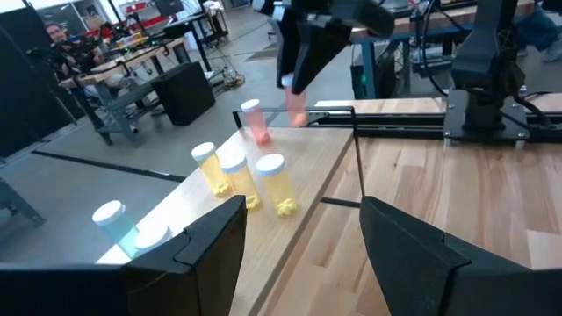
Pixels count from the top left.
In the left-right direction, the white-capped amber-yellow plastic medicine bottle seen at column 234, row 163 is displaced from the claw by 5.7cm to the left.
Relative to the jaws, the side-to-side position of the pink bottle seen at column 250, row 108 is 5.5cm to the left.
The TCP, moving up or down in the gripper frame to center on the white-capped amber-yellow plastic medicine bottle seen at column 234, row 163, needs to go 4.1cm down.
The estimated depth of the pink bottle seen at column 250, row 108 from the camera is 38.8cm.
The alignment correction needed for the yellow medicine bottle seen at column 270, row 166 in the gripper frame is 2.2cm to the left and 3.6cm down.
